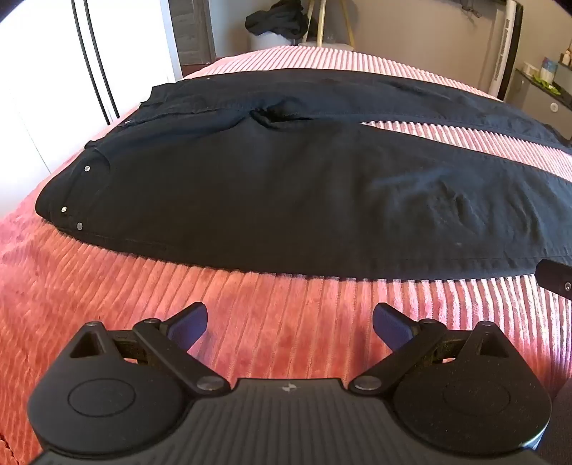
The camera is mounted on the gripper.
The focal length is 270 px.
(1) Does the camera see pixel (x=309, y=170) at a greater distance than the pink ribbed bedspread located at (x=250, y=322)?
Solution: Yep
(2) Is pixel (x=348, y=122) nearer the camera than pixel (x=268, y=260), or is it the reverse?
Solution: Pixel (x=268, y=260)
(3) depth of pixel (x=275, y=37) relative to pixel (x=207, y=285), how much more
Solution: 44.9 inches
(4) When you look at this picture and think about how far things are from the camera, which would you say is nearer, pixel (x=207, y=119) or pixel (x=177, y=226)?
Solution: Pixel (x=177, y=226)
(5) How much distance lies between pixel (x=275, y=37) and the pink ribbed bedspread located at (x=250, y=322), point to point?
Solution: 70.3 inches
